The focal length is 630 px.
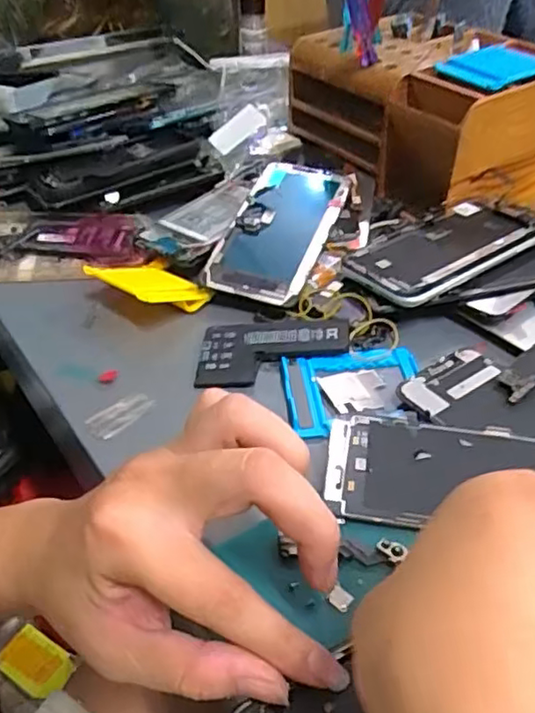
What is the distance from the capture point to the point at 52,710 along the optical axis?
17.31 inches

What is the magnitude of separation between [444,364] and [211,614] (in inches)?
9.33

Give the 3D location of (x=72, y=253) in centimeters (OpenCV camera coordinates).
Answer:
(-15.7, -7.7, 51.4)

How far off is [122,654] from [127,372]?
0.21m

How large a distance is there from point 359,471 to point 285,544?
0.06 metres

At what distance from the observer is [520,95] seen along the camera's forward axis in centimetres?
48.4

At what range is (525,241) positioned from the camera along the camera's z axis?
1.499ft

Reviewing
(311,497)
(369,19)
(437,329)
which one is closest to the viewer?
(311,497)

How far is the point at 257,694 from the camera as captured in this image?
0.700ft

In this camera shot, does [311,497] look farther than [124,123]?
No

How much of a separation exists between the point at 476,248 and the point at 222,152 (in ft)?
0.84

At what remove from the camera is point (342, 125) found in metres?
0.59

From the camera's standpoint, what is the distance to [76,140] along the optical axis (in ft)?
1.99

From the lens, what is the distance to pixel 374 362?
0.41m

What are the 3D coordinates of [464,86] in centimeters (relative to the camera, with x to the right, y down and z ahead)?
(13.7, -18.4, 48.1)

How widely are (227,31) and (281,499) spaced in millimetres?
891

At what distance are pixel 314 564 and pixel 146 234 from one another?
36.0 centimetres

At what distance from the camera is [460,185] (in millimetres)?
499

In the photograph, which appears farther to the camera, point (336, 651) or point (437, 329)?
point (437, 329)

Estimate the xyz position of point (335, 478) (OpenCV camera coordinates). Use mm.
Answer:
(33, 63, 308)

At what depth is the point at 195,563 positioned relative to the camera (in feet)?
0.72

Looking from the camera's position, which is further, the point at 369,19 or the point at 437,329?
the point at 369,19

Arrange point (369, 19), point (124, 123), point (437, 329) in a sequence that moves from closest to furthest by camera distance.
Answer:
point (437, 329) → point (369, 19) → point (124, 123)
